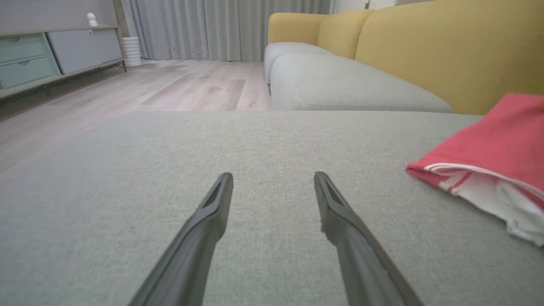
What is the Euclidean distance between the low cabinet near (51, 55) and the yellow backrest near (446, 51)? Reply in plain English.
The distance of the low cabinet near (51, 55) from the yellow backrest near (446, 51) is about 2.56 meters.
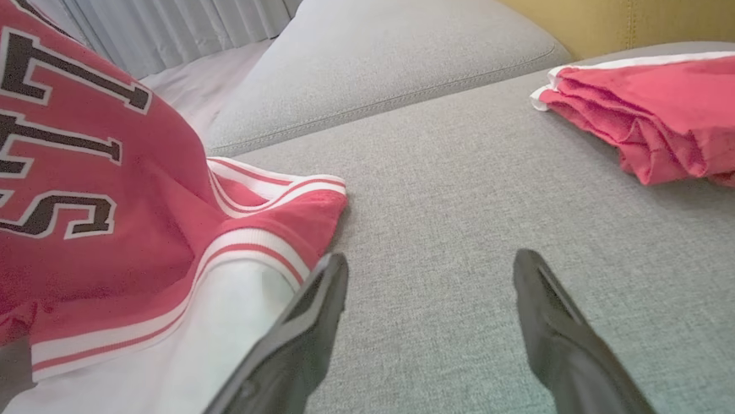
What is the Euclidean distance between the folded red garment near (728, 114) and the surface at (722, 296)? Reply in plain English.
The distance of the folded red garment near (728, 114) from the surface at (722, 296) is about 0.08 meters.
